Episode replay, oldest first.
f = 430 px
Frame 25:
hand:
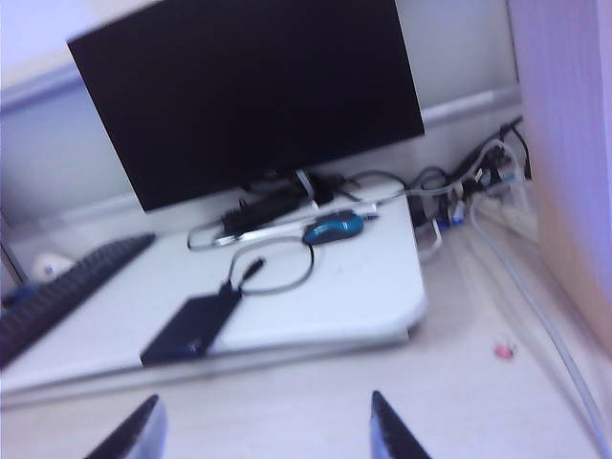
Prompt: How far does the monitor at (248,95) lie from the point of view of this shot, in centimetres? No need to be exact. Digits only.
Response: 72

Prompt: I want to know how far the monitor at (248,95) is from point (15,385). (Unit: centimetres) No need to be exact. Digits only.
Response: 53

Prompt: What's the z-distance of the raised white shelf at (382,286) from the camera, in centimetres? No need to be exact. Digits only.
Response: 48

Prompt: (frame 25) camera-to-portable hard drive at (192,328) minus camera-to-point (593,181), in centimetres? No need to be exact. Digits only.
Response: 18

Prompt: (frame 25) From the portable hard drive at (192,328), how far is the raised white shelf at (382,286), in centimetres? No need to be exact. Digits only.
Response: 22

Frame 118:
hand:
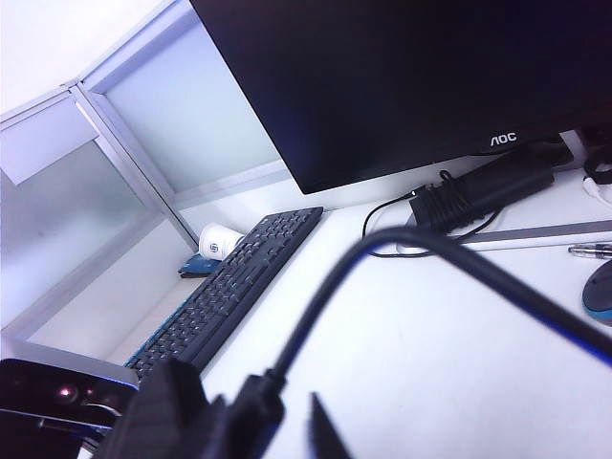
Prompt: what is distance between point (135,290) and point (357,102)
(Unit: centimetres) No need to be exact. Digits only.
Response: 63

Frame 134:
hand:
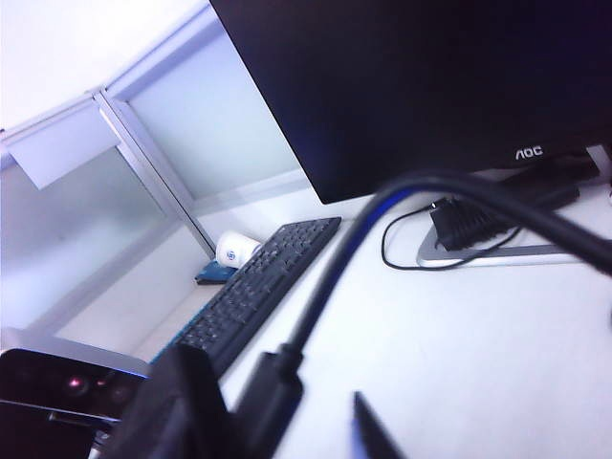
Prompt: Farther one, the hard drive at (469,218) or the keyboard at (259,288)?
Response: keyboard

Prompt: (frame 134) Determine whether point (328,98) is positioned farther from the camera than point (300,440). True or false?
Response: True

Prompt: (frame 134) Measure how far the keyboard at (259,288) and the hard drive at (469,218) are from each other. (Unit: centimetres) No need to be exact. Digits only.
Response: 30

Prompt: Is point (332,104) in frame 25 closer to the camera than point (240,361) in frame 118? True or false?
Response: False

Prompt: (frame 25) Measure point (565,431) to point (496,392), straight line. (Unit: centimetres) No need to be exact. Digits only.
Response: 6

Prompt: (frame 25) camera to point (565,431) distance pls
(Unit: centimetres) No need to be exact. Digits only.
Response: 32

